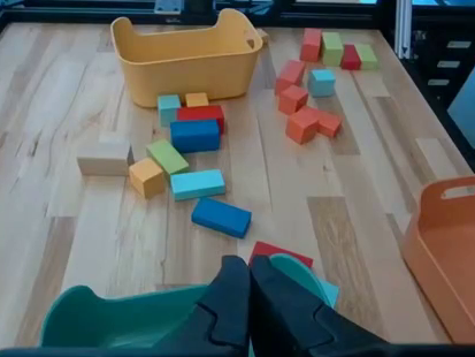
Scanning the photo from top to bottom, do you reach the blue block at column 215, row 214 after the green block at column 162, row 151?
=> yes
If you spun the picture half a turn, which of the blue block at column 215, row 214 or the red block at column 198, row 113 would sit higher in the frame?
=> the blue block
